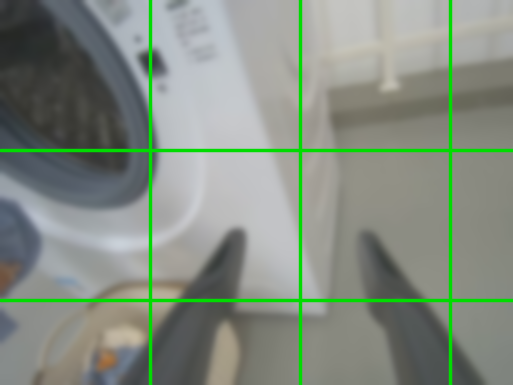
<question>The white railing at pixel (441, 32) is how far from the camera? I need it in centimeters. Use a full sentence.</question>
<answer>In this image, the depth of the white railing at pixel (441, 32) is roughly 83.4 cm.</answer>
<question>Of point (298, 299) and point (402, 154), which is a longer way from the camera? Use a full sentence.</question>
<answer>For point (298, 299) versus point (402, 154), the deeper object is point (402, 154).</answer>
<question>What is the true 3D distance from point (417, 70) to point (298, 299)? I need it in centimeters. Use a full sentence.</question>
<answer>A string stretched from point (417, 70) to point (298, 299) would measure 98.0 cm.</answer>
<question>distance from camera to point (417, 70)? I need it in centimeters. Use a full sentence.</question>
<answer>Point (417, 70) lies at roughly 98.3 cm from the camera.</answer>
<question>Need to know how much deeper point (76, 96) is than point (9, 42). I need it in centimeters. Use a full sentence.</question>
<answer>Point (76, 96) is more remote from the camera than point (9, 42) by 10.4 cm.</answer>
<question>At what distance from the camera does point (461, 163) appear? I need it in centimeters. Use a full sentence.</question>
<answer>Measured from the camera, point (461, 163) is 66.6 cm away.</answer>
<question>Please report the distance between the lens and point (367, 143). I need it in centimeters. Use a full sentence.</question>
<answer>The range from the camera to point (367, 143) is 88.0 cm.</answer>
